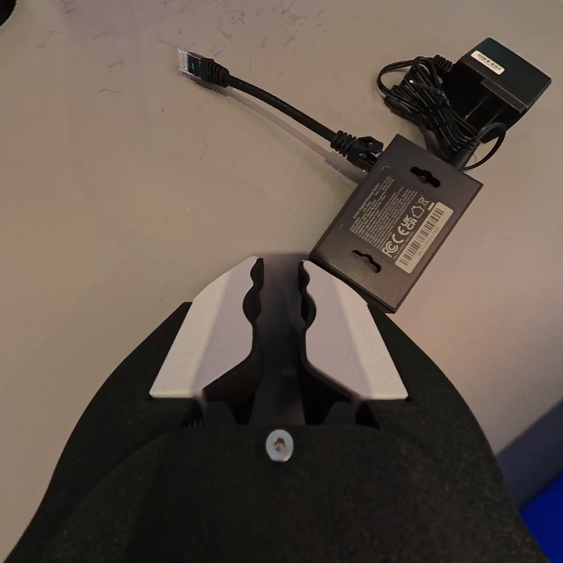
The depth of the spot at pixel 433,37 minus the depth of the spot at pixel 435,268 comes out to 3.8 centimetres.
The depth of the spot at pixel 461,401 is 6.1 centimetres.
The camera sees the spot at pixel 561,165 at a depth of 16.7 centimetres.
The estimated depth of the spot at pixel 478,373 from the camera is 13.7 centimetres.
